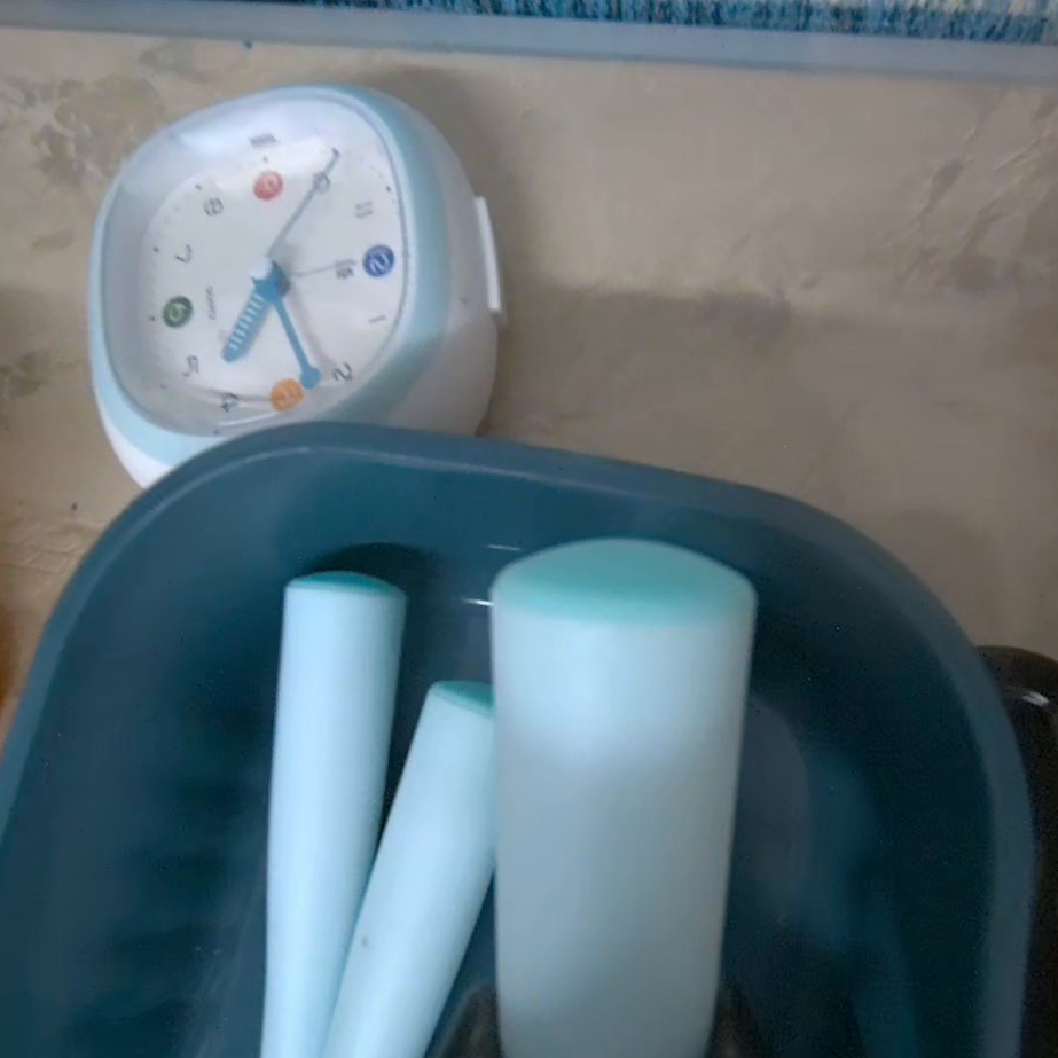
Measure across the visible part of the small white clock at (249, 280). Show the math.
Actual size: about 9.7 cm
Edge pixels: (90, 306), (491, 241)
Apparent size = sqrt((491 - 90)^2 + (306 - 241)^2) = 406 px
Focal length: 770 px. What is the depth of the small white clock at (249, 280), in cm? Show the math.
Distance from the camera = focal length * actual size / apparent size = 770 * 9.7 / 406 = 18.4 cm
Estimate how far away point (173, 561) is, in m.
0.15
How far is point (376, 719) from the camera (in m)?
0.17
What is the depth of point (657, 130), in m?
0.22
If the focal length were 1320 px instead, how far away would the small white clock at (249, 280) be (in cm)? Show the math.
Distance from the camera = focal length * actual size / apparent size = 1320 * 9.7 / 406 = 31.5 cm
